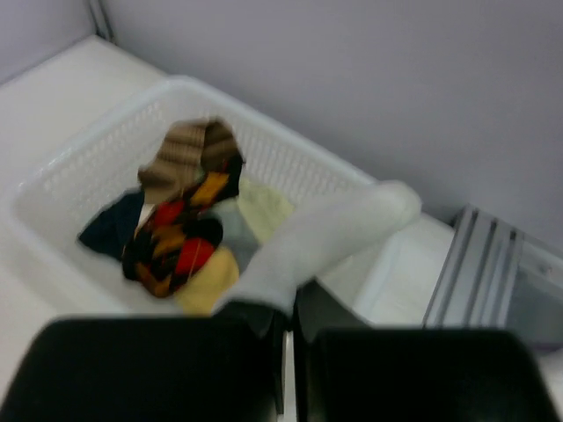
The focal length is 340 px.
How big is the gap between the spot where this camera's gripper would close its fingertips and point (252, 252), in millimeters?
256

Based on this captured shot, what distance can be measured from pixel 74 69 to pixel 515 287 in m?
0.756

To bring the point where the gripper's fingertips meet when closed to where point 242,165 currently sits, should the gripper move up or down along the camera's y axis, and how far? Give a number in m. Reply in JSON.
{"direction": "up", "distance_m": 0.075}

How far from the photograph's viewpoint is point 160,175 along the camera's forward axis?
1.422ft

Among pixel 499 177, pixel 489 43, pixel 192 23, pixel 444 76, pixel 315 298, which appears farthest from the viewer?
pixel 192 23

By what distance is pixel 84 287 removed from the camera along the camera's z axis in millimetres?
289

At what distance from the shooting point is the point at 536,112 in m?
0.382

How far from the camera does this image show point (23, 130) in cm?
49.1

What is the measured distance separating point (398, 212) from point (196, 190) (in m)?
0.268

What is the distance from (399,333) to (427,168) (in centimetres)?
52.7

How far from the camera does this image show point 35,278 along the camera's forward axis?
0.387 metres

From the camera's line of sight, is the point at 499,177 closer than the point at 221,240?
No

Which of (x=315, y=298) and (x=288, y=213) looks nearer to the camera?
(x=315, y=298)

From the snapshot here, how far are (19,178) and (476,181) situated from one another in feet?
1.817

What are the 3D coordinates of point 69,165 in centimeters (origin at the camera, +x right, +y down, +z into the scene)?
(-23.1, -4.9, 36.2)

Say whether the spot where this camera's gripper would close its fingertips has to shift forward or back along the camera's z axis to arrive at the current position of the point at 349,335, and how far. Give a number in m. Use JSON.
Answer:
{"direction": "back", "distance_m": 0.116}

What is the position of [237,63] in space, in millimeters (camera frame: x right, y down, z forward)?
(-80, -241, 559)

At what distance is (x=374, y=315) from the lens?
1.365 feet

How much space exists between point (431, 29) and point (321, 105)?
0.190 m

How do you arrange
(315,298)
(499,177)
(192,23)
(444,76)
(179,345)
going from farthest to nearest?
(192,23) → (499,177) → (444,76) → (315,298) → (179,345)

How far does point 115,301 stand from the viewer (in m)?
0.287

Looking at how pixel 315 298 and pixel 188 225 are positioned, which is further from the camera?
pixel 188 225

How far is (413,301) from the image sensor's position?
1.412 feet

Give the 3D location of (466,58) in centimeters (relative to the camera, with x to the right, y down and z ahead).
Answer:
(20.2, -17.2, 38.1)

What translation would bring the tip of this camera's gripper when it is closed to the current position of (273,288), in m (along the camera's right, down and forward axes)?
(-0.005, 0.003, -0.052)

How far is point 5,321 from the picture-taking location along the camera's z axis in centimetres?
36.0

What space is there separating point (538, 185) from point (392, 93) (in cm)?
22.3
